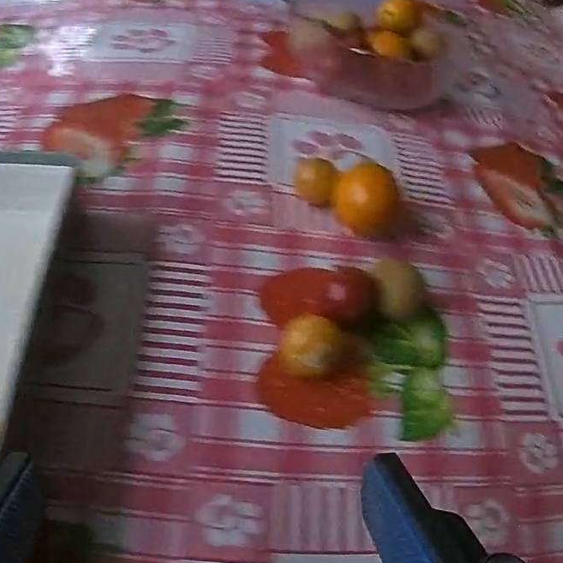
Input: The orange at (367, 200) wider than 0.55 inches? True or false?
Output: true
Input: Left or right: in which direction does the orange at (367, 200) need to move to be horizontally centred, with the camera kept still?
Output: left
